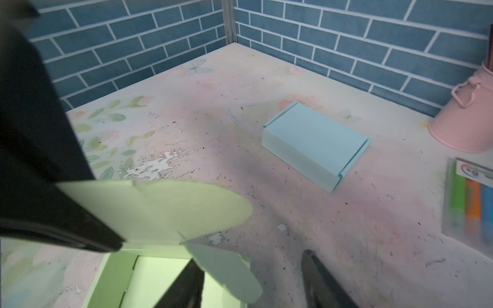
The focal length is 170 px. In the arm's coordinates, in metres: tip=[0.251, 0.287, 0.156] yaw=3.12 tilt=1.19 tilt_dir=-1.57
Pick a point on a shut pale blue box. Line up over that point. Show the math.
Shut pale blue box: pixel (314, 144)
Where the gripper would land: (255, 294)
Gap right in the picture ≈ 0.104 m
Gap up in the picture ≈ 0.184 m
Picture right, in the arm's axes = (cos(yaw), sin(yaw)) = (cos(3.12), sin(3.12)) = (-1.000, 0.022)
Picture up, in the arm's axes = (-sin(yaw), cos(yaw)) = (-0.022, -1.000)
Move = gap right * picture right + gap up * picture up = 0.104 * (-1.000, 0.022) + 0.184 * (-0.022, -1.000) = (-0.108, -0.182) m
New position = tip + move = (0.251, 0.287) + (-0.108, -0.182) = (0.143, 0.105) m
Distance to move = sqrt((-0.108)^2 + (-0.182)^2) = 0.212 m
Lined up before moving (within 0.02 m)? 0.212 >= 0.02, so no
